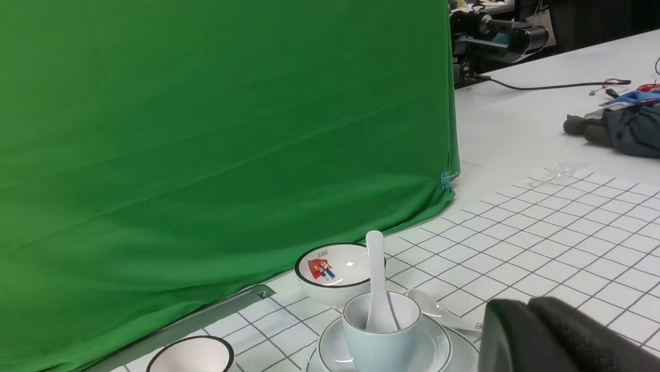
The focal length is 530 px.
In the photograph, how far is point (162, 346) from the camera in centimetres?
61.0

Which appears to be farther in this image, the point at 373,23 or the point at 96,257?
the point at 373,23

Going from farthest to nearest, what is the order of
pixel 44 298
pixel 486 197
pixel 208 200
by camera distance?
pixel 486 197, pixel 208 200, pixel 44 298

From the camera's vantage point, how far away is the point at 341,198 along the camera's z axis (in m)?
0.785

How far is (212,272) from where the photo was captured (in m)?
0.677

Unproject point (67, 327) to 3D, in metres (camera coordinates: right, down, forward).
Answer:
(-0.296, 0.159, 0.589)

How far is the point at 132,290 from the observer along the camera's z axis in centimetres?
62.4

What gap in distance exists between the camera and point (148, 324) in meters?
0.629

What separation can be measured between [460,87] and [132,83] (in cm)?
138.7

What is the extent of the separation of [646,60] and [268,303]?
175.0 cm

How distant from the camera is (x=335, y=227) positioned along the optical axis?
2.595ft

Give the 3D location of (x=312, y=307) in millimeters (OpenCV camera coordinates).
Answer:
(-22, 152, 658)

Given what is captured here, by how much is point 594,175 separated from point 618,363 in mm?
1004

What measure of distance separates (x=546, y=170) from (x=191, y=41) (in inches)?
28.64

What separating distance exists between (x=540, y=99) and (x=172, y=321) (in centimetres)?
126.7

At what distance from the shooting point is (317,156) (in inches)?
29.46

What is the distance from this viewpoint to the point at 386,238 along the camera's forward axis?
0.824m

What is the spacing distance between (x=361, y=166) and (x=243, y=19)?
0.908ft

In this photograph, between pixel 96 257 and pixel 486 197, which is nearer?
pixel 96 257

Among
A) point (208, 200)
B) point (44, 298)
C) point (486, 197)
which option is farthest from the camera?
point (486, 197)

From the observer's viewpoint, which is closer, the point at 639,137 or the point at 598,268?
the point at 598,268

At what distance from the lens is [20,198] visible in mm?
547

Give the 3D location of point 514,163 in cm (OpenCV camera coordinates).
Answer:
(37.2, -4.6, 108.5)
